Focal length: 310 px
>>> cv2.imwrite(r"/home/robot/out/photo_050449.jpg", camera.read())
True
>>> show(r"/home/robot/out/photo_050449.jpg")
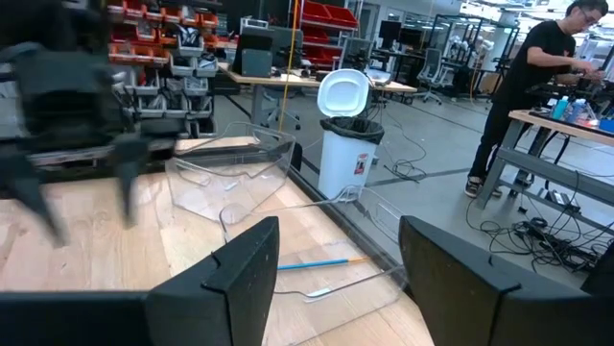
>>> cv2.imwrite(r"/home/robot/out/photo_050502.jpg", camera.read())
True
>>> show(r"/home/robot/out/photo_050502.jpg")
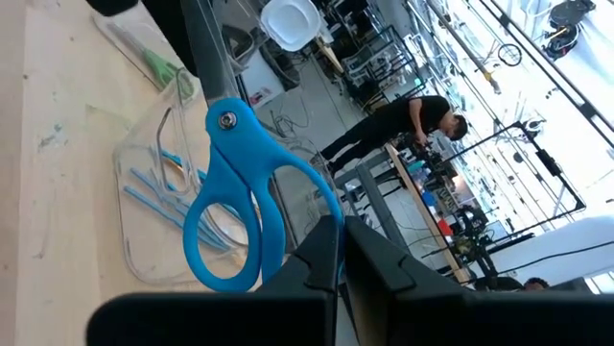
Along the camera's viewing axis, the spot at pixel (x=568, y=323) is 0.04 metres out.
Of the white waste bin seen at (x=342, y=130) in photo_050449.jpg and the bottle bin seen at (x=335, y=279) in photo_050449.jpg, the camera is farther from the white waste bin.
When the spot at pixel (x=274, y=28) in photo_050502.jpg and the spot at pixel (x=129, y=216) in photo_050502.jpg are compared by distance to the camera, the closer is the spot at pixel (x=129, y=216) in photo_050502.jpg.
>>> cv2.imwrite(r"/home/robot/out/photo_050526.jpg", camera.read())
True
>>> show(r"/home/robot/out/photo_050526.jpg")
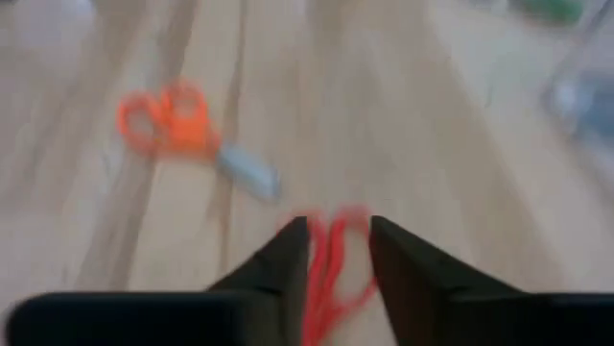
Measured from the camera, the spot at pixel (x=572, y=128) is 0.25 metres away.
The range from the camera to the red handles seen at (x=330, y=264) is 0.17 metres.
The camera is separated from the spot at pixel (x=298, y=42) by 0.29 metres.
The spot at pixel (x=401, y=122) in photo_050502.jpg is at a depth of 2.80 metres.
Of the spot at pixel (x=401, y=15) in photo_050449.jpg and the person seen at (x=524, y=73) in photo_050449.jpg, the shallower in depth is the person seen at (x=524, y=73) in photo_050449.jpg.
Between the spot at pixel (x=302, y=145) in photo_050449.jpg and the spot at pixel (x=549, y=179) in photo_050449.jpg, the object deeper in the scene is the spot at pixel (x=302, y=145) in photo_050449.jpg.
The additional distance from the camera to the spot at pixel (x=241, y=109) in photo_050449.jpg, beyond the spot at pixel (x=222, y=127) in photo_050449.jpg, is 0.74 metres.
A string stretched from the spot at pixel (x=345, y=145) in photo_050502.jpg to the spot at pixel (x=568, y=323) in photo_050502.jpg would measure 3.22 metres.
